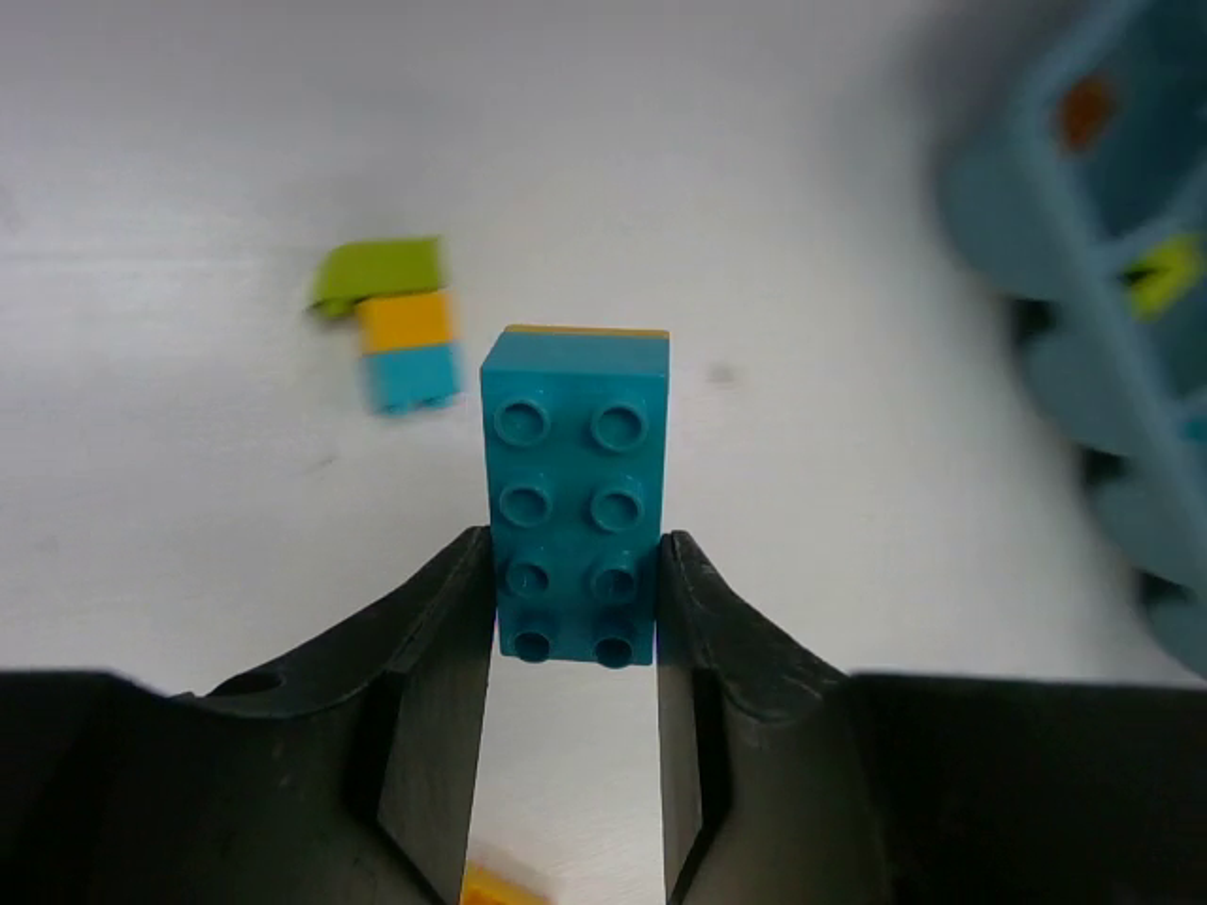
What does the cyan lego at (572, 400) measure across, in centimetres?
3.0 cm
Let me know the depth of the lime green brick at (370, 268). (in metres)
0.258 m
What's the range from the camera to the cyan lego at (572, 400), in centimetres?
12.4 cm
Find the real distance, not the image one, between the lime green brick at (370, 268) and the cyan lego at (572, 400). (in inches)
6.5 in
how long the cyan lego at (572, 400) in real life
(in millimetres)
64 mm
